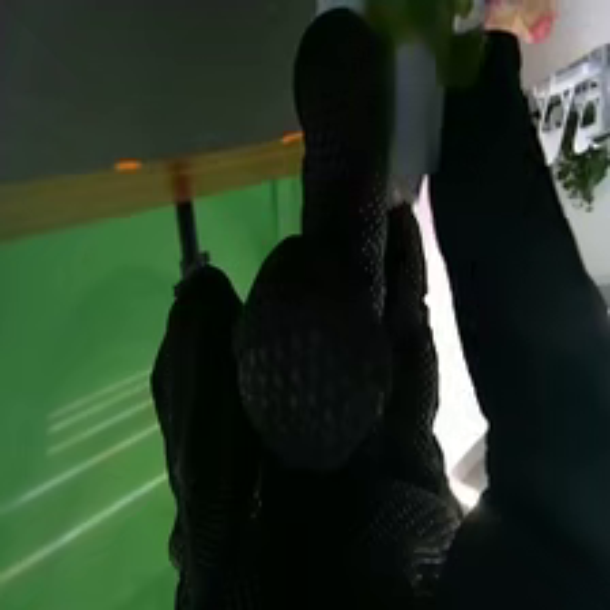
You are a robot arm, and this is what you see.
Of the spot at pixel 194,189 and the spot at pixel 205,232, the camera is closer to the spot at pixel 194,189.
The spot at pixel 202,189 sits 36 cm from the camera.
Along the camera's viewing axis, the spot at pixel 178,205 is 38 cm out.
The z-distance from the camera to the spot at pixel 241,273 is 128 cm.
